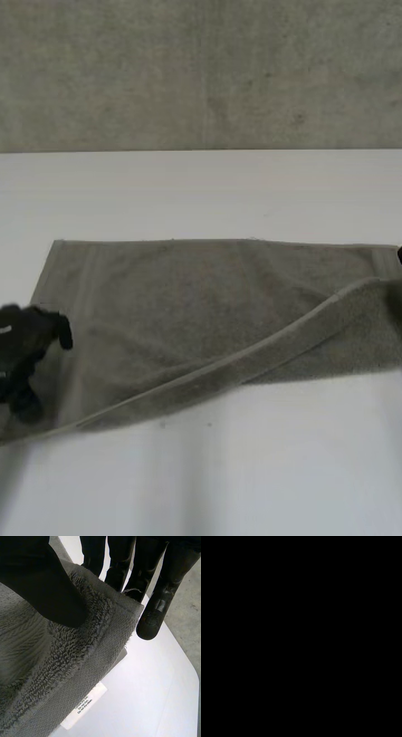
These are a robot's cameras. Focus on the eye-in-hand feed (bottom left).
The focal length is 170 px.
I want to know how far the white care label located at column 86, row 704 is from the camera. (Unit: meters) 0.208 meters
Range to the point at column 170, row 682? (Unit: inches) 16.3 inches
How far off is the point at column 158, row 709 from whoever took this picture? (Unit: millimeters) 320 millimeters
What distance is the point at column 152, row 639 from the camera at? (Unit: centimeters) 44.9 centimeters
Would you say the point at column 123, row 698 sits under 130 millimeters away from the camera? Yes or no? No
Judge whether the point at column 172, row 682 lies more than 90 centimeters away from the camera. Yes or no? No
